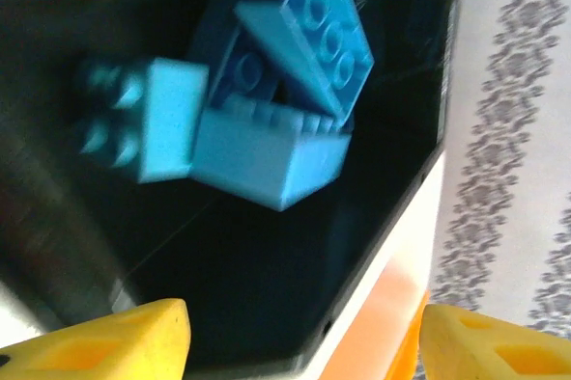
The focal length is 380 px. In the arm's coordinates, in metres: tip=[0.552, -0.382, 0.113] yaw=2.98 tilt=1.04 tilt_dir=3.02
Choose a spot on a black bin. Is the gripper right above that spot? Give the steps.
Black bin: at (242, 275)
Where the gripper would land: (104, 230)
Gap right in the image: about 0.023 m
Gap up in the image: about -0.019 m
Image right, in the arm's axes = (cos(yaw), sin(yaw)) = (cos(2.98), sin(2.98)) = (-0.987, 0.161)
Image up, in the arm's axes = (-sin(yaw), cos(yaw)) = (-0.161, -0.987)
Move = gap right * image right + gap up * image up = 0.023 * (-0.987, 0.161) + (-0.019) * (-0.161, -0.987) = (-0.020, 0.022) m
Target = tip + move = (0.552, -0.382) + (-0.020, 0.022) = (0.532, -0.360) m
Distance to move = sqrt((-0.020)^2 + 0.022^2) = 0.030 m
Lined up (within 0.02 m)? 0.030 >= 0.02, so no
